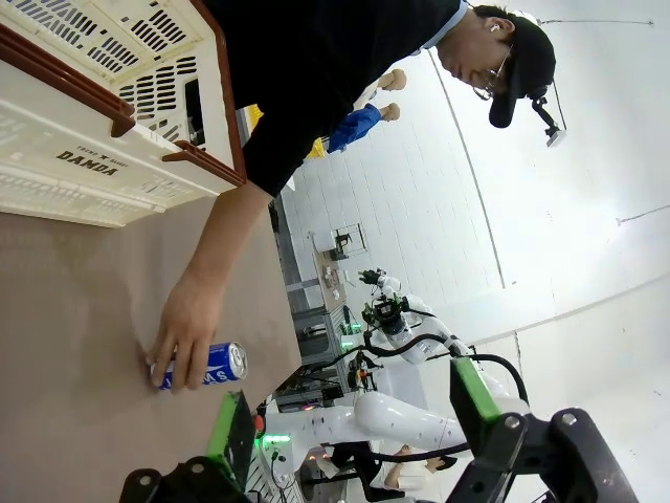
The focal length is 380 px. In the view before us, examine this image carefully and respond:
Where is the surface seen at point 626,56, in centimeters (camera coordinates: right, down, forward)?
(385.2, -292.3, 347.2)

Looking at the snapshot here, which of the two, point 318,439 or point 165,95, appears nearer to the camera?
point 165,95

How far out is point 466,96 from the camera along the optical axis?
4.24 meters

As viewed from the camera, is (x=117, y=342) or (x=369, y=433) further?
(x=369, y=433)

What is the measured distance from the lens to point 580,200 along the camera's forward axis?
3999 millimetres

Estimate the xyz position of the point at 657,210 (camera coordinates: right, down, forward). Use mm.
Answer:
(4093, -797, 3657)

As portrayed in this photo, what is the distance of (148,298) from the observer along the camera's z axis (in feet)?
1.62

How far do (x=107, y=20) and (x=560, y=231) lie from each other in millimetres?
4825

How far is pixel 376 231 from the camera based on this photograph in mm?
4612

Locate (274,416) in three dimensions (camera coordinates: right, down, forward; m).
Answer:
(-0.211, 0.449, 1.101)

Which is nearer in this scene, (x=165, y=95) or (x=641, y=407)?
(x=165, y=95)

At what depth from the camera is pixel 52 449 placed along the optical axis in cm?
26.3

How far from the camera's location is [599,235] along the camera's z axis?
3.97 meters

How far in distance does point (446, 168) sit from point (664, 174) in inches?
120.64

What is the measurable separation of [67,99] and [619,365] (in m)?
5.61

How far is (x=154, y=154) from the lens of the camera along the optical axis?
0.28 m

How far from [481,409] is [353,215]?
460.9cm

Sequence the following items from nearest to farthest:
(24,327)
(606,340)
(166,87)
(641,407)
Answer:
(24,327)
(166,87)
(641,407)
(606,340)

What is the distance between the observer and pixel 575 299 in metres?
4.14

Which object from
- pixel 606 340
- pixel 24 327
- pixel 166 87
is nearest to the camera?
pixel 24 327

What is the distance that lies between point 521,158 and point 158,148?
473.1 cm

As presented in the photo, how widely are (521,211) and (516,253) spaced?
51.9 centimetres

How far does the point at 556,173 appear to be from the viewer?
4.06m
